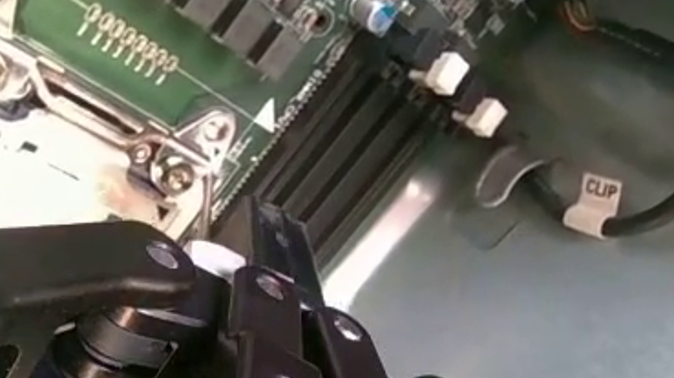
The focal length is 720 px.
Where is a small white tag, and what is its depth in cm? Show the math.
Location: (598, 203)
Endpoints: (581, 233), (608, 177)
Size in pixels = √((608 - 581)² + (233 - 177)²) = 62 px
Physical size ≈ 1.4 cm
Depth = focal length × physical size / size in pixels = 720 × 1.4 / 62 = 16.3 cm
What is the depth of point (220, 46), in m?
0.149
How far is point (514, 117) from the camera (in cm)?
18.4
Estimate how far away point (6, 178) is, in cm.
13.9
